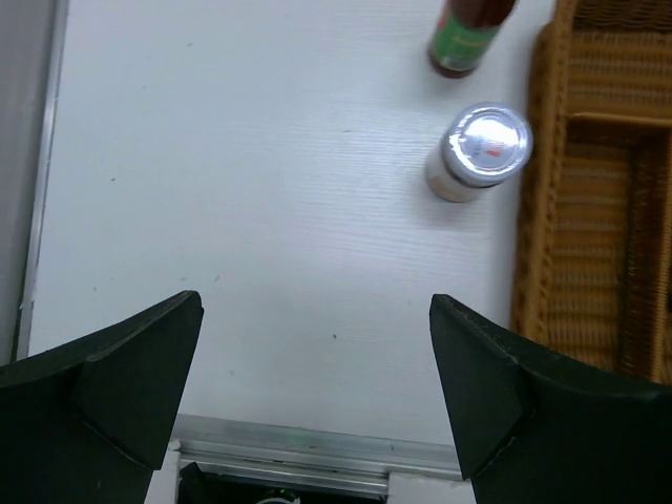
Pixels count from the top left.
Measured from the camera, the closer of pixel x=24, y=423 and pixel x=41, y=45 is pixel x=24, y=423.
The depth of pixel x=20, y=140 is 442 millimetres.
From the camera's viewpoint, the farther of pixel x=59, y=456 and pixel x=656, y=181 is pixel x=656, y=181.
A straight line from pixel x=656, y=181 to pixel x=452, y=72 would be 203 millimetres long.
Pixel x=452, y=72 appears at a camera distance of 398 millimetres.
The actual distance between pixel x=59, y=456 and pixel x=41, y=45 is close to 537 millimetres.
